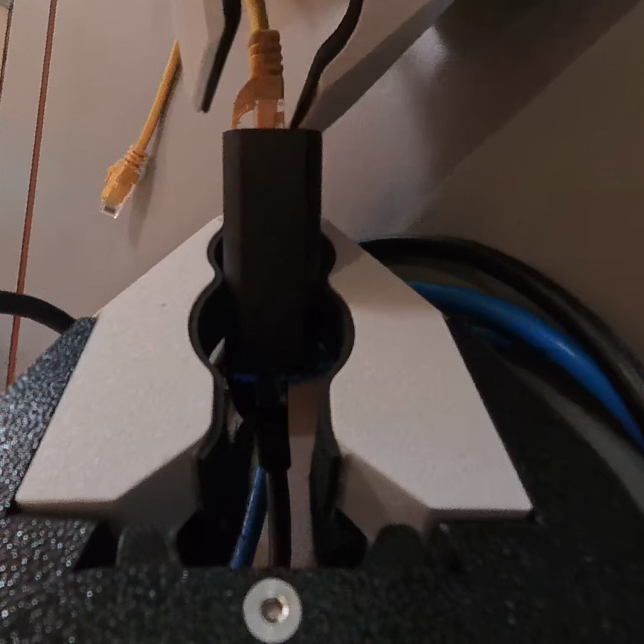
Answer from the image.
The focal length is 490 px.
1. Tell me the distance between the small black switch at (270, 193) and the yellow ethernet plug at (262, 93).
Around 37 millimeters.
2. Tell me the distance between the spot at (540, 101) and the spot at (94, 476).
Around 122 millimeters.
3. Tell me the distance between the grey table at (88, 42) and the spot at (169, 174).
Around 192 millimeters.
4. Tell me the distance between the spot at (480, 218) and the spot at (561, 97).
Around 32 millimeters.
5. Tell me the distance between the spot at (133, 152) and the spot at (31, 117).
Around 269 millimeters.
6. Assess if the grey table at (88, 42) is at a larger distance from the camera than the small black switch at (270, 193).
Yes
